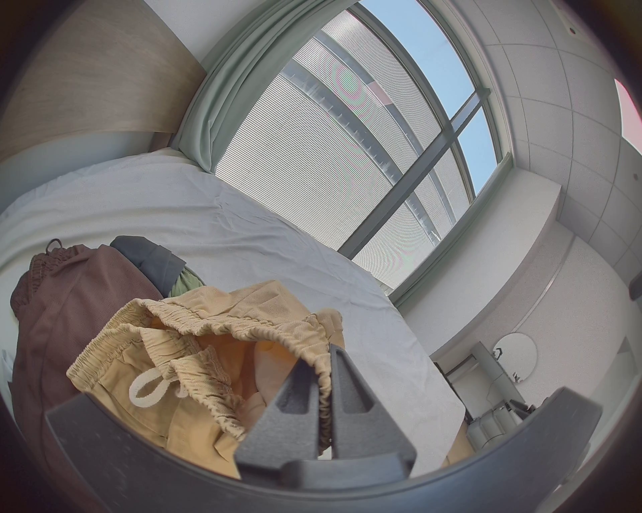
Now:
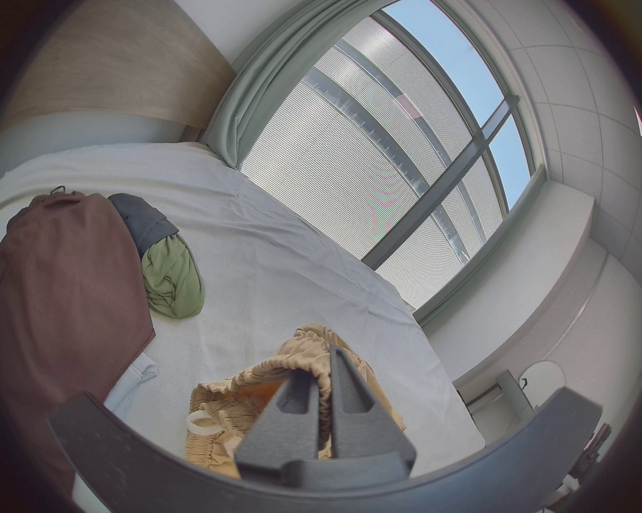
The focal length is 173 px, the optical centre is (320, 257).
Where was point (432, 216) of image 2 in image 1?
[405, 203]
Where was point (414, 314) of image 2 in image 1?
[390, 296]
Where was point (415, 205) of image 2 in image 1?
[388, 194]
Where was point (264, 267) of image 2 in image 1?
[261, 279]
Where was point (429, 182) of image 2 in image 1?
[401, 170]
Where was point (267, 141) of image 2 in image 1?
[241, 141]
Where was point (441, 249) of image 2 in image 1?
[414, 233]
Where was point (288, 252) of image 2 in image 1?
[276, 259]
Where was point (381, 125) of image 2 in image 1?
[354, 120]
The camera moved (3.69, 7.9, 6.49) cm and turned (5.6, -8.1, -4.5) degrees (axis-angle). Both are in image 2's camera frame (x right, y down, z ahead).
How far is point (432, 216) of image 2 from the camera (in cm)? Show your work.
Same point in image 1: (405, 203)
Lens distortion: too large to triangulate
Depth by eye ≈ 132.4 cm
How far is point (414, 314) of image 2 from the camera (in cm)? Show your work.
Same point in image 1: (390, 296)
Lens distortion: too large to triangulate
Depth by eye ≈ 176.3 cm
